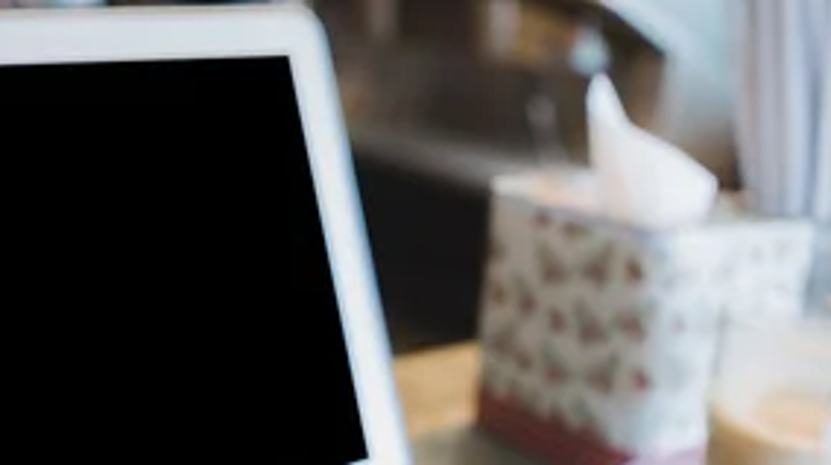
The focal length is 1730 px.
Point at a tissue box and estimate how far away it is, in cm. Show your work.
Location: (615, 320)
Edge pixels: (478, 387), (809, 223)
Size in the image = √((809 - 478)² + (387 - 223)²) = 369 px
Real size ≈ 17.1 cm
Distance = focal length × real size / size in the image = 1730 × 17.1 / 369 = 80.2 cm
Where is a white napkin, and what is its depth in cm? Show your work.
Location: (642, 168)
Edge pixels: (586, 95), (692, 223)
Size in the image = √((692 - 586)² + (223 - 95)²) = 166 px
Real size ≈ 7.4 cm
Distance = focal length × real size / size in the image = 1730 × 7.4 / 166 = 77.1 cm
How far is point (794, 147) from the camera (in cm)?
83.3
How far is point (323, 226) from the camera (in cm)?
70.1
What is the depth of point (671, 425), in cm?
81.2
